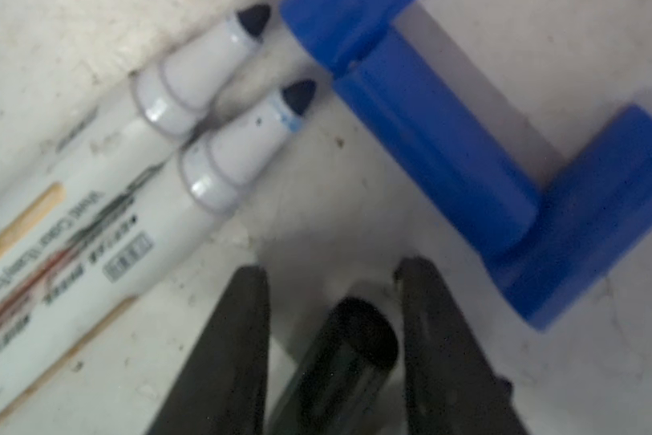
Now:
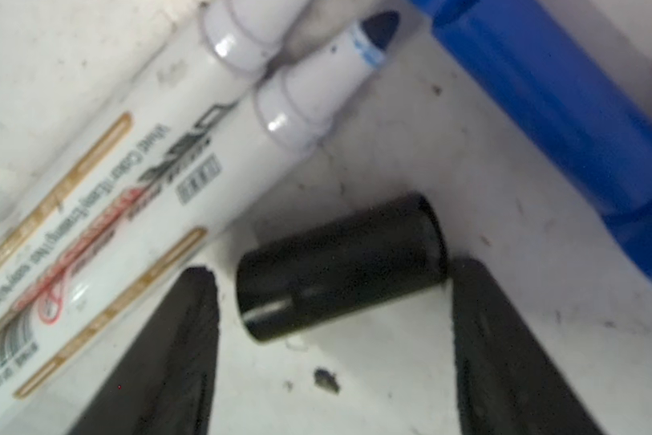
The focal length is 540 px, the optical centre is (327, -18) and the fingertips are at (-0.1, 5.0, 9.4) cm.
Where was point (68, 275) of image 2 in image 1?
out of view
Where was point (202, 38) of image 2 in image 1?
[136, 108]
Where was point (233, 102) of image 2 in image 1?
[160, 164]
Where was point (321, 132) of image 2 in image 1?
[242, 195]
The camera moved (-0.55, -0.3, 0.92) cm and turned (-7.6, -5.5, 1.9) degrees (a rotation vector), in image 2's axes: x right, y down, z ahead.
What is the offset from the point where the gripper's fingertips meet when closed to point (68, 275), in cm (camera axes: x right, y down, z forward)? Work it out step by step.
In image 1: out of view, so can't triangulate
Depth by eye ≈ 9.4 cm
Right of the camera ≈ -4.5 cm
Down from the camera ≈ 4.8 cm
From the fingertips = (right, down, depth) - fingertips = (-4.5, 4.8, 9.4) - (-0.1, 5.0, 9.4) = (-4.4, -0.2, 0.0) cm
Between the fingers? maybe
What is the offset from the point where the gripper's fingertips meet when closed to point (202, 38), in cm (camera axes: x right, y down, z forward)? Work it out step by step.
In image 1: (136, 108)
Lens distortion: small, but non-square pixels can throw off triangulation
Depth by eye ≈ 7.8 cm
Right of the camera = (x - centre x) · depth / focal length = (202 - 327) · 7.8 / 540 = -1.8 cm
Down from the camera = (y - centre y) · depth / focal length = (38 - (-18)) · 7.8 / 540 = 0.8 cm
From the fingertips = (right, down, depth) - fingertips = (-1.8, 0.8, 7.8) - (-0.1, 5.0, 9.4) = (-1.7, -4.2, -1.6) cm
Between the fingers? no
